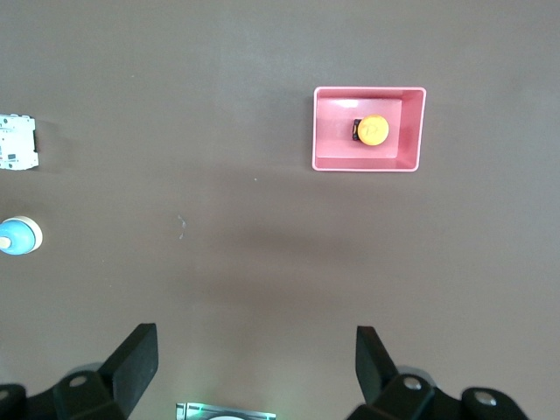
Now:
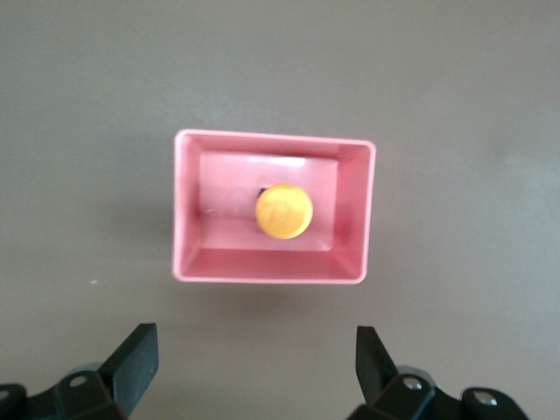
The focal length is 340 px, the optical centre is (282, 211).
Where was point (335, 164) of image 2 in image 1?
[400, 102]
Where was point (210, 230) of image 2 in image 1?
[323, 146]
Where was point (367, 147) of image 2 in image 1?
[421, 91]
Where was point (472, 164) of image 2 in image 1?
[495, 97]
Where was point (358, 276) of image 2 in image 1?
[413, 167]
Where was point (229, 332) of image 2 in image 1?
[333, 209]
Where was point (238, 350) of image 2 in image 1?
[338, 219]
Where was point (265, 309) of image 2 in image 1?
[355, 194]
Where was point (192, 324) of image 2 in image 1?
[311, 203]
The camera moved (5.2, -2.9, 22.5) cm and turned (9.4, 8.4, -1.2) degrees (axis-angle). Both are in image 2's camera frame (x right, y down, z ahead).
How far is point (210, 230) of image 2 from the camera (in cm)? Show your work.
Match in image 1: (323, 146)
Lens distortion: small
Corrected for the turn = (323, 146) rotated by (-9.4, -8.4, 1.2) degrees = (273, 203)
Disparity in x = 273 - 210 = 63 px
Pixels from centre = 273 - 282 = -9 px
Depth = (focal length · move right - pixels from centre · move ahead) / disparity = (340 · 5.2 - (-9) · 22.5) / 63 = (1768 - (-202.5)) / 63 = 1970.5 / 63 = 31.3 cm
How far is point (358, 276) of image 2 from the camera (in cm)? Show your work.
Match in image 1: (413, 167)
Lens distortion: small
Corrected for the turn = (413, 167) rotated by (-9.4, -8.4, 1.2) degrees = (358, 226)
Disparity in y = 226 - 276 = -50 px
Pixels from centre = 226 - 211 = 15 px
Depth = (focal length · move down - pixels from centre · move ahead) / disparity = (340 · (-2.9) - 15 · 22.5) / (-50) = (-986 - 337.5) / (-50) = -1323.5 / (-50) = 26.5 cm
